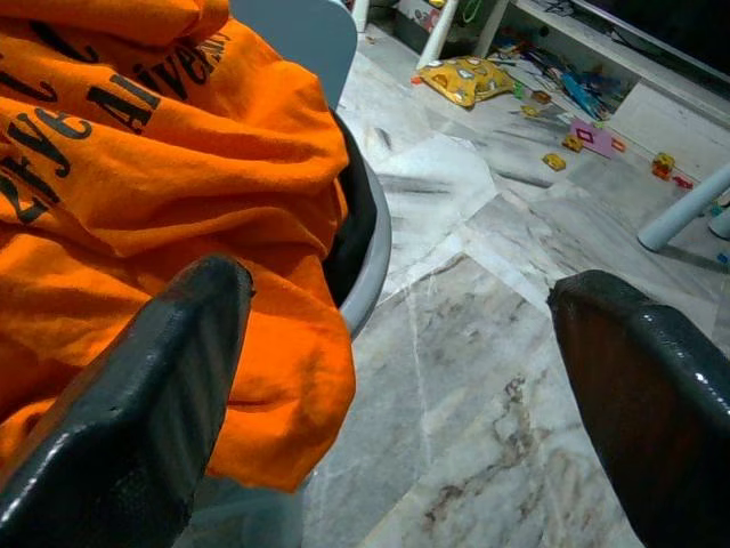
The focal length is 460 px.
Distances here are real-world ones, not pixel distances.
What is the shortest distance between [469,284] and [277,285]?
946 mm

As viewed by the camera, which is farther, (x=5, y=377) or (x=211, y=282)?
(x=5, y=377)

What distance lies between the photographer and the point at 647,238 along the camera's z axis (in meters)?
1.397

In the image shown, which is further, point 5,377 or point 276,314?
point 276,314

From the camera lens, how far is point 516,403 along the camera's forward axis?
924 millimetres

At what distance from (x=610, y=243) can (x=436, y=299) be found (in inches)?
26.67

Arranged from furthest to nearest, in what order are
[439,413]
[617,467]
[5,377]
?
[439,413] → [5,377] → [617,467]

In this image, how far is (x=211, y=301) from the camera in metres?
0.077

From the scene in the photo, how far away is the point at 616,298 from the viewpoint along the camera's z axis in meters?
0.082

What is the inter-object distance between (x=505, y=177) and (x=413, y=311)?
680 millimetres

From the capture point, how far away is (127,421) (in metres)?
0.056

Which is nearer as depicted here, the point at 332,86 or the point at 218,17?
the point at 218,17

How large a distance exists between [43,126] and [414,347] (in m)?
0.849

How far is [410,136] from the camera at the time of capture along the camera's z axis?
1.470 metres

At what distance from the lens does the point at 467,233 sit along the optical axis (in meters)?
1.226

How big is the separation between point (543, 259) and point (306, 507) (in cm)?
87.3

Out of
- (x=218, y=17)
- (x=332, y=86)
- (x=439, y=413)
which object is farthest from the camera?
(x=439, y=413)

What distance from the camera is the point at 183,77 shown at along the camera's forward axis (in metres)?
0.204

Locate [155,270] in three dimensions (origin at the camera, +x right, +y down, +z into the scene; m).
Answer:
(-0.078, 0.000, 0.172)

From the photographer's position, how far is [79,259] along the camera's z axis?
15.5 cm

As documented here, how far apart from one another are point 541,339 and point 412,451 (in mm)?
432

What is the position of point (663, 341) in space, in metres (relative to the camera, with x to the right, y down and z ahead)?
(0.045, 0.011, 0.069)

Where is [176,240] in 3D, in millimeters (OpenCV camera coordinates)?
(-71, -11, 172)
